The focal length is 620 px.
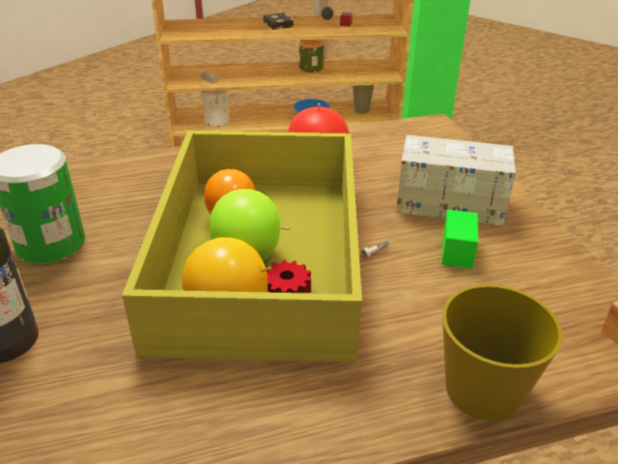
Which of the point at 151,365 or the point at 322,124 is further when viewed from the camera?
the point at 322,124

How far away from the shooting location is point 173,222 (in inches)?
25.98

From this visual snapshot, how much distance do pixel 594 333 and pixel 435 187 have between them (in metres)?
0.234

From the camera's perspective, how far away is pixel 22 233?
635 mm

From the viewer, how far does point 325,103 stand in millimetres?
2239

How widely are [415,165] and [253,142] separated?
19.9 cm

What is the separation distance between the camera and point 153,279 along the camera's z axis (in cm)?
58.3

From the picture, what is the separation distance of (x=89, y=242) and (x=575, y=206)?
1.792m

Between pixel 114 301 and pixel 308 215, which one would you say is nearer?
pixel 114 301

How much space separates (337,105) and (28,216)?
1779 mm

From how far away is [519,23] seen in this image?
3601 mm

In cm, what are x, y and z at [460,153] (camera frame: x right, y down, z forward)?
(17.7, -9.2, 72.2)

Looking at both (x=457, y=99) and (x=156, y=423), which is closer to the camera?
(x=156, y=423)

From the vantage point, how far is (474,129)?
252.8cm

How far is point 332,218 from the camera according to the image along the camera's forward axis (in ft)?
2.404

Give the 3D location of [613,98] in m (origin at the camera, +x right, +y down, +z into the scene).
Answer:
(1.377, -0.604, 2.789)

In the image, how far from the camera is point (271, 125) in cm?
216.4
